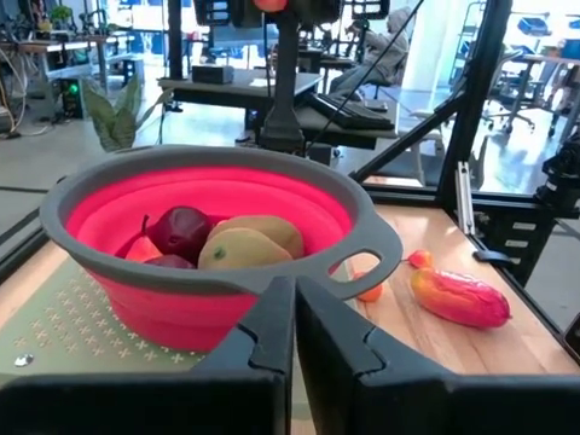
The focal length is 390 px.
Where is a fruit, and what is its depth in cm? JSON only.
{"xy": [456, 296], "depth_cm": 48.9}
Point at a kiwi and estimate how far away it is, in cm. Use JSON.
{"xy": [286, 230], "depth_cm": 26.9}
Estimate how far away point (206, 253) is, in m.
0.220
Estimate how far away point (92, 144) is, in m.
3.947
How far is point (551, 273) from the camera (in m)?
2.193
